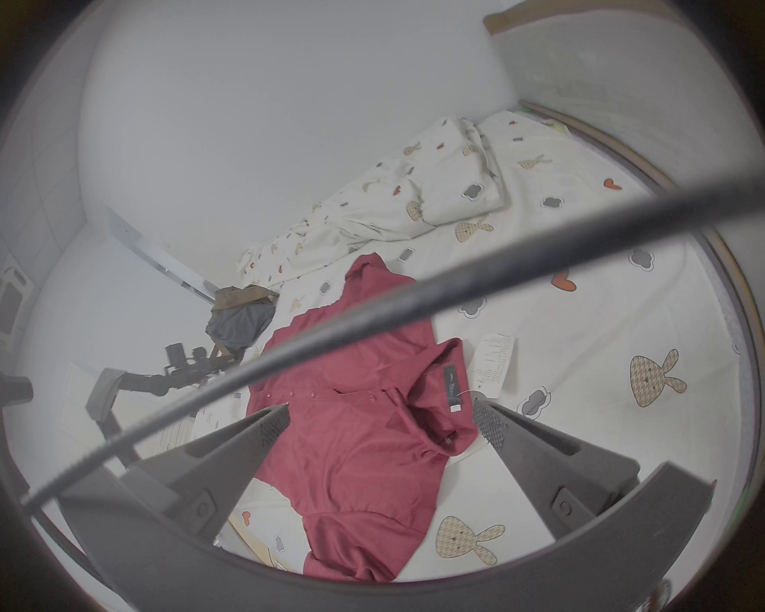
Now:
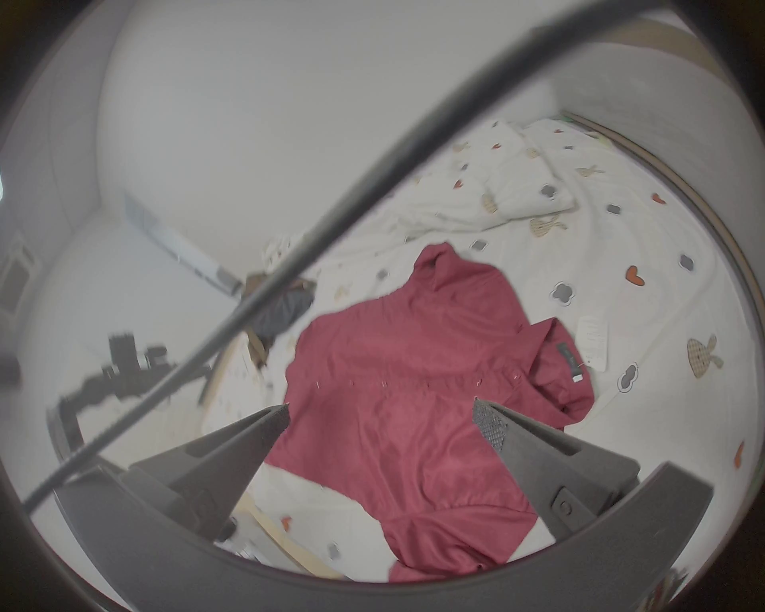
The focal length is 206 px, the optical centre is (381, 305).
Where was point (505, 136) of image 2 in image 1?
[449, 134]
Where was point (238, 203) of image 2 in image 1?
[211, 218]
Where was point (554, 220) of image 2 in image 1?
[481, 221]
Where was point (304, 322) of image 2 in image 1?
[267, 334]
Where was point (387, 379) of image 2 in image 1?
[316, 390]
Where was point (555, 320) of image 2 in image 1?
[455, 340]
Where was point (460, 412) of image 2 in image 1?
[363, 425]
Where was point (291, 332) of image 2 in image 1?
[256, 344]
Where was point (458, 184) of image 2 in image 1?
[397, 190]
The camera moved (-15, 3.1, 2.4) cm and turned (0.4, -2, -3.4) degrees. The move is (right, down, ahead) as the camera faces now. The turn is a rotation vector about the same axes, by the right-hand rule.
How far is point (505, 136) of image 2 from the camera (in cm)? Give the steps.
Match in image 1: (449, 134)
Lens distortion: too large to triangulate
Depth ≈ 51.1 cm
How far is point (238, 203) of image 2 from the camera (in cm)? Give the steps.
Match in image 1: (211, 218)
Lens distortion: too large to triangulate
Depth ≈ 120.4 cm
